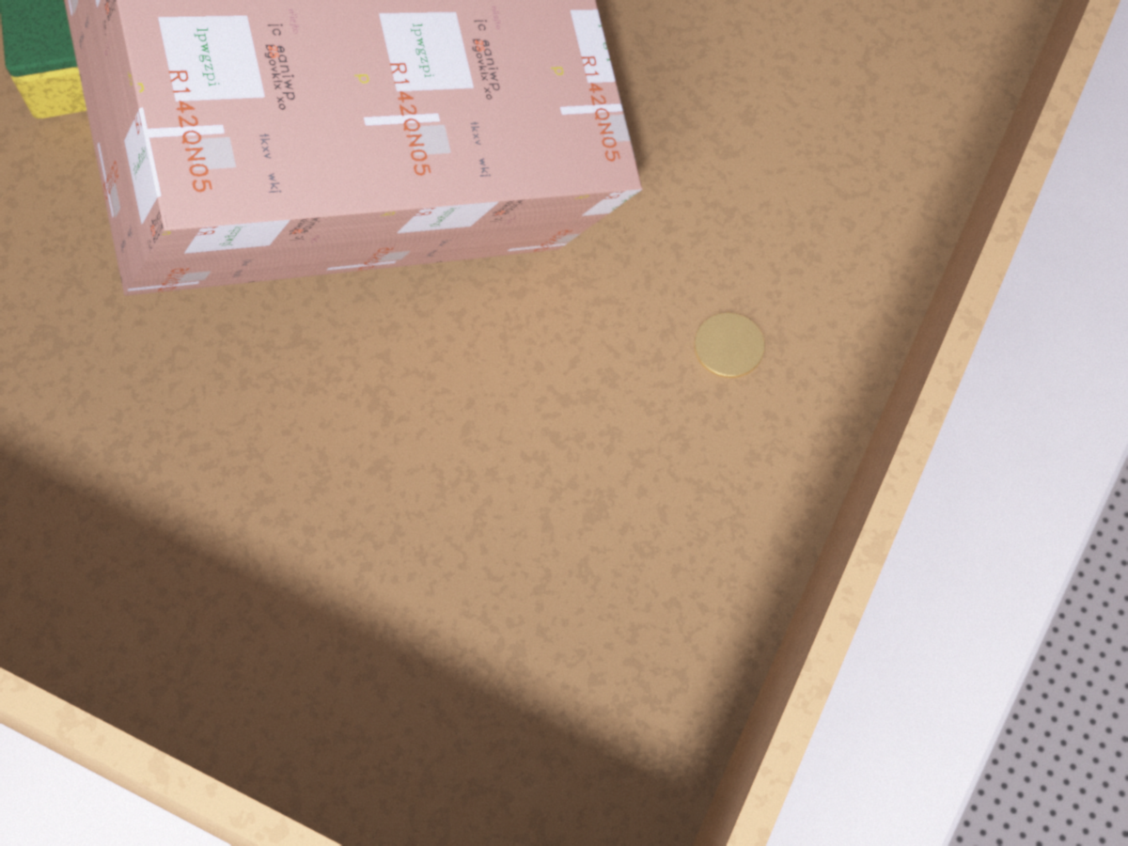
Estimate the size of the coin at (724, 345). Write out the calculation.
Physical size ≈ 2.5 cm
Edge pixels: (694, 345), (764, 345)
Size in the image = 764 - 694 = 70 px
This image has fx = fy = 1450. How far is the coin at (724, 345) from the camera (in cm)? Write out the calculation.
Depth = focal length × physical size / size in the image = 1450 × 2.5 / 70 = 51.8 cm
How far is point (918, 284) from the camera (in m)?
0.52
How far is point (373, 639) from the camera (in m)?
0.47
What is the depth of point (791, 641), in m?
0.40
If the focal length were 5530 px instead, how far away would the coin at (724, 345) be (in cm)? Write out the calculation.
Depth = focal length × physical size / size in the image = 5530 × 2.5 / 70 = 197.5 cm
